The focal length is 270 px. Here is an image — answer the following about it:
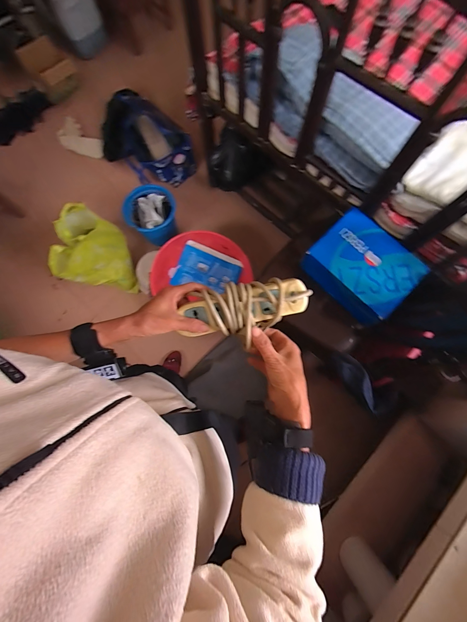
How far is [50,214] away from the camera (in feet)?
4.648

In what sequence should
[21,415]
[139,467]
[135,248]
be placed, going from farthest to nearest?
1. [135,248]
2. [139,467]
3. [21,415]

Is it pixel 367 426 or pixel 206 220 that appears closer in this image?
pixel 367 426

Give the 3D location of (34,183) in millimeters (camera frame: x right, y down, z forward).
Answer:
(-1015, -650, 1400)

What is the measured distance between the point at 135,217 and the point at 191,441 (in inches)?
44.59

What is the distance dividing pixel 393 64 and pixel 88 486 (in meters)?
0.843

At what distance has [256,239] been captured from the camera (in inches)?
53.47

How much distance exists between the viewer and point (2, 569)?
0.453 feet

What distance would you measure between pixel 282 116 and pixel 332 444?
130.7 cm

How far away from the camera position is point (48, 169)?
140.4cm

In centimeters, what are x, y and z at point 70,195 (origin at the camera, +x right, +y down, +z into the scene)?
(-85.4, -60.5, 143.7)

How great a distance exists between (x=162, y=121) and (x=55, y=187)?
26.86 inches

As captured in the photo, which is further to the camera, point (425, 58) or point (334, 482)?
point (334, 482)

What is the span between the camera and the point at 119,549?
0.184 m

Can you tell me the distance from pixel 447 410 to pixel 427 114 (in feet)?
2.668

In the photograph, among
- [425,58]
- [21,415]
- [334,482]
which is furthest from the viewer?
[334,482]

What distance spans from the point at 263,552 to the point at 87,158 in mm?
1745

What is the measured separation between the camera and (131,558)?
0.611 ft

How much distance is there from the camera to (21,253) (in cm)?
141.9

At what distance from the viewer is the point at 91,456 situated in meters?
0.204

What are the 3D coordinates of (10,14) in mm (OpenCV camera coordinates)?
(-950, -1265, 1169)

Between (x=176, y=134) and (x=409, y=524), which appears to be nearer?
(x=409, y=524)

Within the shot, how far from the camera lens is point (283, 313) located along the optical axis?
43.3 cm
